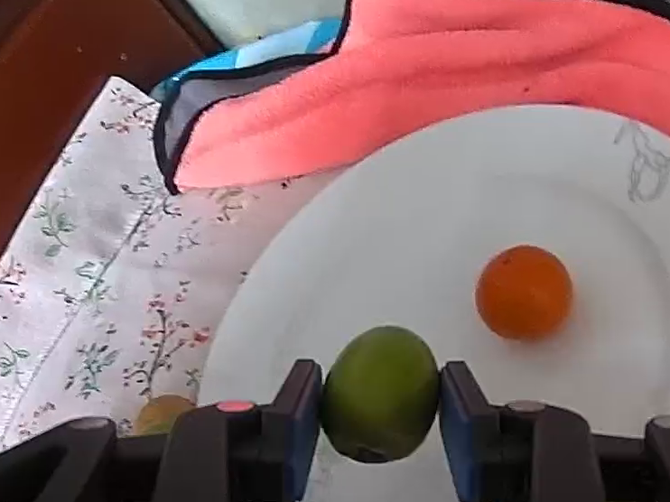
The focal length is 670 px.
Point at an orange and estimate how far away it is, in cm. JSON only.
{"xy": [523, 290], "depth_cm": 19.6}
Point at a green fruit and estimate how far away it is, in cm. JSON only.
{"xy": [377, 412], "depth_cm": 12.7}
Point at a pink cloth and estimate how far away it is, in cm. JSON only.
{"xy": [423, 58], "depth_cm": 28.8}
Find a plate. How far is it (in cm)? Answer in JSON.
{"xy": [668, 327], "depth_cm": 18.6}
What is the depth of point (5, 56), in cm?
37.4
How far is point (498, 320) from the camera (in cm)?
20.0
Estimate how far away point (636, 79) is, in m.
0.240
